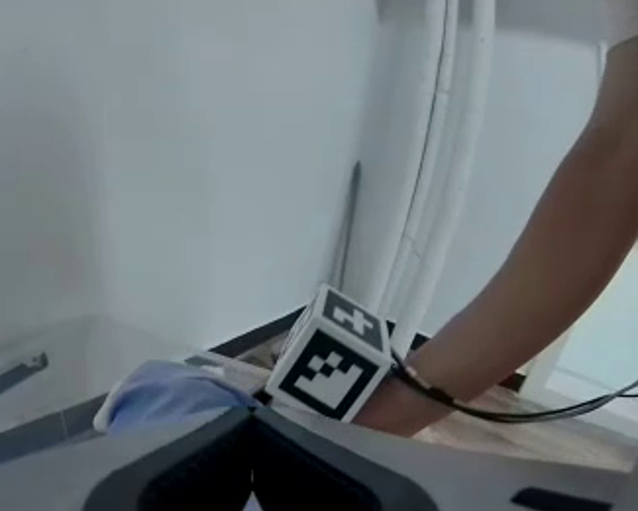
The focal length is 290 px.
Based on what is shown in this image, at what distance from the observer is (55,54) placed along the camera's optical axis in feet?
0.90

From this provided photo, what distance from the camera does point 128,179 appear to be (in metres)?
0.45

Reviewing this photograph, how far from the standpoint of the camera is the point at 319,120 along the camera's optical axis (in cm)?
100.9

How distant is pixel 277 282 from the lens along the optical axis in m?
1.04

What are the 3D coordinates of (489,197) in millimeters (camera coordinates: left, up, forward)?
(-725, 241, 1214)

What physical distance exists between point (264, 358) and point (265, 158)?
71.9 centimetres

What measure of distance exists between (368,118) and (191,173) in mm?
1047

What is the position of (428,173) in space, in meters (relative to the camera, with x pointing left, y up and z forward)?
(-0.415, 0.301, 1.099)

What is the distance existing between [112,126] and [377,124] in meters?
1.22

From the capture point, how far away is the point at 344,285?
1514 mm

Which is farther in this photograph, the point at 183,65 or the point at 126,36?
the point at 183,65

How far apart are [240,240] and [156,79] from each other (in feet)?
1.52

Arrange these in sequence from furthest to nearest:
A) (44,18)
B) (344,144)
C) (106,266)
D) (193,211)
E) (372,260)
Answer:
(372,260), (344,144), (193,211), (106,266), (44,18)

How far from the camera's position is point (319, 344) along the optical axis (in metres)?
0.19

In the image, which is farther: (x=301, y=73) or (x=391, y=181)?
(x=391, y=181)

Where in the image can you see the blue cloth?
[171,396]

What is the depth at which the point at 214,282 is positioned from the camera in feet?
2.47

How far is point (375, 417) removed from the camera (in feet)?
0.73
